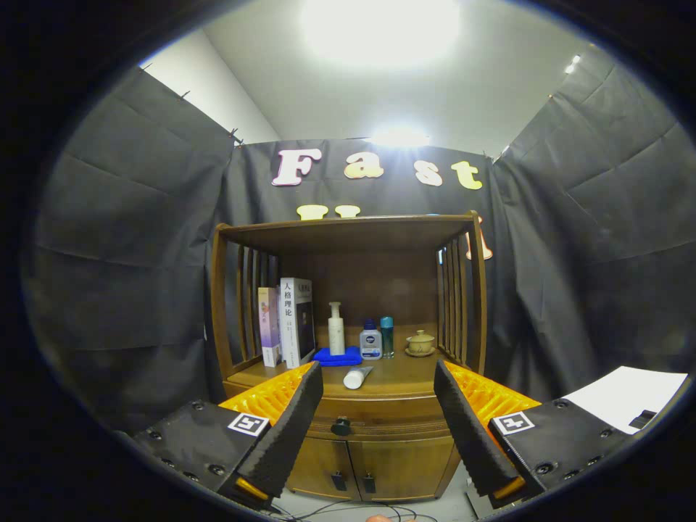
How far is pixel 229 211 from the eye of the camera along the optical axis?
115.4 centimetres

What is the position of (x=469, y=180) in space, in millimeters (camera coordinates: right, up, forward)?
(774, 625, 1332)

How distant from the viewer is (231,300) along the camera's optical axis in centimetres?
94.0

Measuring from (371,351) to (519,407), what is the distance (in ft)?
1.778

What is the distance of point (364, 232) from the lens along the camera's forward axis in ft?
1.701

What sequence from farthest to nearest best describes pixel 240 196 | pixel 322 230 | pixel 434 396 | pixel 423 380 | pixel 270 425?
pixel 240 196 → pixel 322 230 → pixel 423 380 → pixel 434 396 → pixel 270 425

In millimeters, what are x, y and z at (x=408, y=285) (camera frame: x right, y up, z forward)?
(182, -84, 698)

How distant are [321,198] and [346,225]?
0.873m

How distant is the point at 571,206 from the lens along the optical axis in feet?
2.258

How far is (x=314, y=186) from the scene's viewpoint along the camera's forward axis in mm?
1287

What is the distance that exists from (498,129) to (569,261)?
6.671 ft

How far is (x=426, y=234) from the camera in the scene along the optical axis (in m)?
0.528

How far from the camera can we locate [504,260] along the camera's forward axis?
108.6 centimetres

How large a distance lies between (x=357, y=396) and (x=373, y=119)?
8.945ft

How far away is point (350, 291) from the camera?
72.4cm

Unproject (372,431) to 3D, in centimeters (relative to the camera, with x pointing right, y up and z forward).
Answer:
(2.8, -34.2, 31.4)

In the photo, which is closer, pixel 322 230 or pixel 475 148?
pixel 322 230

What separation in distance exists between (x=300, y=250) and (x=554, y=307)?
3.557 ft

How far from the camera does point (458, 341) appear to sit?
48.5 cm

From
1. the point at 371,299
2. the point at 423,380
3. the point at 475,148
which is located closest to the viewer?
the point at 423,380

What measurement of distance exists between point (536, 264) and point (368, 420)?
109.4 cm

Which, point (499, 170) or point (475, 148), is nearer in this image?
point (499, 170)
